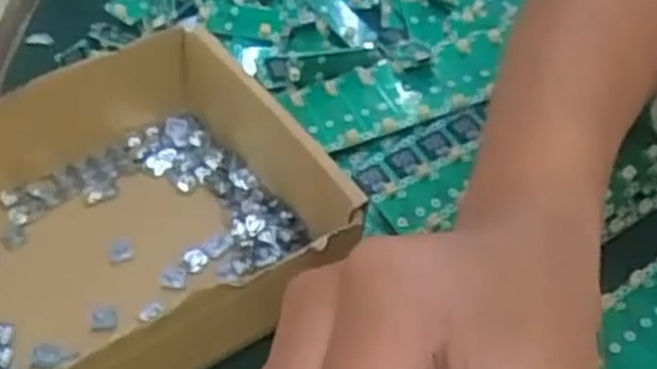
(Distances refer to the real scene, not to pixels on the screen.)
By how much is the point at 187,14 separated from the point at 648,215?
0.259 meters

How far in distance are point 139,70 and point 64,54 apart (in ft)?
0.264

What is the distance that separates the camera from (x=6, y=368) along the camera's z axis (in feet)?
1.116

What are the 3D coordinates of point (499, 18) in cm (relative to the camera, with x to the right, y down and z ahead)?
(9.4, -9.2, 47.6)

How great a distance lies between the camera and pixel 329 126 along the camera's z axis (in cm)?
41.9

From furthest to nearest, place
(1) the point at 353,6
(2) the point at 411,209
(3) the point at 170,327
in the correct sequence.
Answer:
(1) the point at 353,6 → (2) the point at 411,209 → (3) the point at 170,327

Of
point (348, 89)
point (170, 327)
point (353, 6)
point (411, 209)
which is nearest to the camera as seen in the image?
point (170, 327)

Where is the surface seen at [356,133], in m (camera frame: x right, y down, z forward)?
(0.013, -0.025, 0.415)

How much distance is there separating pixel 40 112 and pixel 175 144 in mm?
65

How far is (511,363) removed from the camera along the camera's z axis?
0.200 metres

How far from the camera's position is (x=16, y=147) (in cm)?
38.9

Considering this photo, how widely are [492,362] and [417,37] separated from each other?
0.288 m

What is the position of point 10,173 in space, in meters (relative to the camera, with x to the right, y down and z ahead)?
(-0.146, -0.005, 0.393)

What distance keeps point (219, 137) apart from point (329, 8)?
0.107 metres

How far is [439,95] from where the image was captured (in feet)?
1.407

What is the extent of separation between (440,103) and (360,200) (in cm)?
11.1

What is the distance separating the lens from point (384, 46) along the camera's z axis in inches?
18.00

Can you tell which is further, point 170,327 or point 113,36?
point 113,36

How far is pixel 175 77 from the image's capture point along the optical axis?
0.414m

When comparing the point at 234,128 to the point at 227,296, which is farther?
the point at 234,128

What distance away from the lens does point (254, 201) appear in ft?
1.268

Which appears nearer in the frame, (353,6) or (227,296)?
(227,296)

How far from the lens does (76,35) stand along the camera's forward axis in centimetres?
47.8
